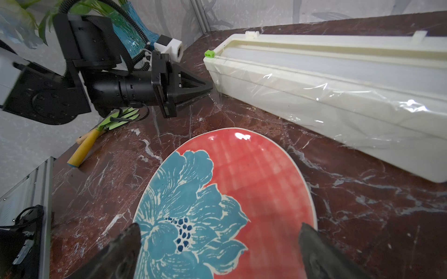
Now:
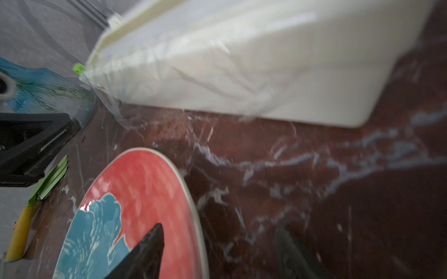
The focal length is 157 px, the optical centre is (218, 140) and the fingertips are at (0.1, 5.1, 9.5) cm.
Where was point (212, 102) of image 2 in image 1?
[326, 125]
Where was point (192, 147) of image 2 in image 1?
[286, 147]
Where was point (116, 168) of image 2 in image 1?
[217, 136]
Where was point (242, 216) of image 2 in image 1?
[329, 206]
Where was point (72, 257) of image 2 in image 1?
[162, 182]
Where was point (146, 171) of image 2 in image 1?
[250, 147]
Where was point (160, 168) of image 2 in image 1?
[268, 150]
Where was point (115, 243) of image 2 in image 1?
[205, 186]
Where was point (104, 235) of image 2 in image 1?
[192, 178]
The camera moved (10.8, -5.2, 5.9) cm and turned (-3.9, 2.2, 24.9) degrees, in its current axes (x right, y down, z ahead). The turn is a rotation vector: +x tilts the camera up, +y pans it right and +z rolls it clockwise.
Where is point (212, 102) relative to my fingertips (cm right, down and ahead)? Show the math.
Match in image 1: (326, 125)
Lens distortion: small
Corrected for the turn = (326, 125) rotated by (3.9, -2.2, -24.9) degrees = (301, 72)
Shift in x = 301 - 212 = 89 px
Pixels from centre = 301 - 218 = 83 px
Depth = (focal length · move right - pixels from centre · move ahead) / shift = (157 · 10.8 - 83 · 5.9) / 89 = (1695.6 - 489.7) / 89 = 1205.9 / 89 = 13.5 cm
Right of the camera ≈ -0.5 cm
Down from the camera ≈ -3.0 cm
Offset = (right, down, depth) - fingertips = (-0.5, -3.0, 13.5) - (0.1, 5.1, 9.5) = (-0.6, -8.1, 4.0) cm
Between the fingers? no
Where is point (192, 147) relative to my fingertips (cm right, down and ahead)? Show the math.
Match in image 1: (286, 147)
Lens distortion: small
Corrected for the turn = (286, 147) rotated by (3.9, -2.2, -24.9) degrees = (274, 109)
Shift in x = 274 - 192 = 82 px
Pixels from centre = 274 - 218 = 56 px
Depth = (focal length · move right - pixels from centre · move ahead) / shift = (157 · 10.8 - 56 · 5.9) / 82 = (1695.6 - 330.4) / 82 = 1365.2 / 82 = 16.6 cm
Right of the camera = (x - centre x) · depth / focal length = (192 - 218) · 16.6 / 157 = -2.7 cm
Down from the camera = (y - centre y) · depth / focal length = (147 - 140) · 16.6 / 157 = 0.7 cm
Offset = (right, down, depth) - fingertips = (-2.7, 0.7, 16.6) - (0.1, 5.1, 9.5) = (-2.8, -4.4, 7.1) cm
Between the fingers? no
